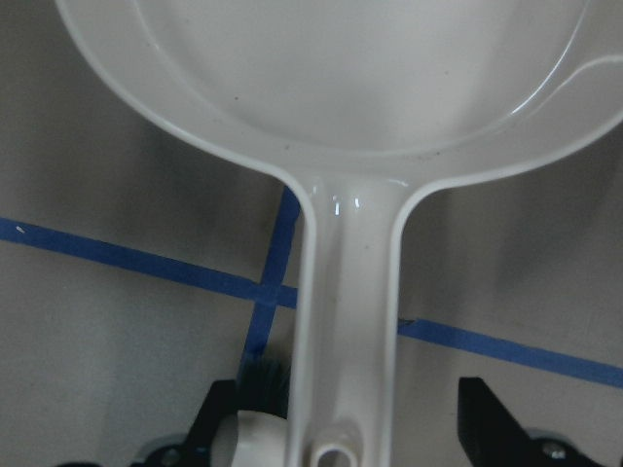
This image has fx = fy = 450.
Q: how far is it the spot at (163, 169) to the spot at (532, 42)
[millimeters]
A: Estimated: 167mm.
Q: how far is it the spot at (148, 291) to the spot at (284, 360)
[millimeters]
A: Estimated: 71mm.
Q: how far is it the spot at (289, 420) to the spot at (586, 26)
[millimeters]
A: Estimated: 188mm.
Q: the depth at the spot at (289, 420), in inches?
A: Its depth is about 5.3in.
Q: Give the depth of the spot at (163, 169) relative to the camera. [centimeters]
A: Somewhere near 20.1cm.
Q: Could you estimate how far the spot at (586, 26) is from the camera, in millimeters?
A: Roughly 181mm.
